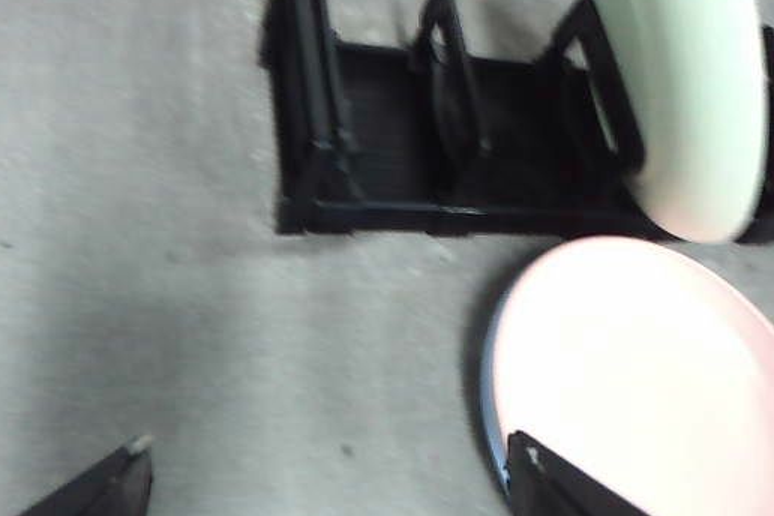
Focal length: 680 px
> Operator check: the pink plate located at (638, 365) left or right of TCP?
right
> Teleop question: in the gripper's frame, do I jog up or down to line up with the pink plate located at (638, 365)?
down
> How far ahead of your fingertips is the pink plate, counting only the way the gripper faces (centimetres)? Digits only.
23.8
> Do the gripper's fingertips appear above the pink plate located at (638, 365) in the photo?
no
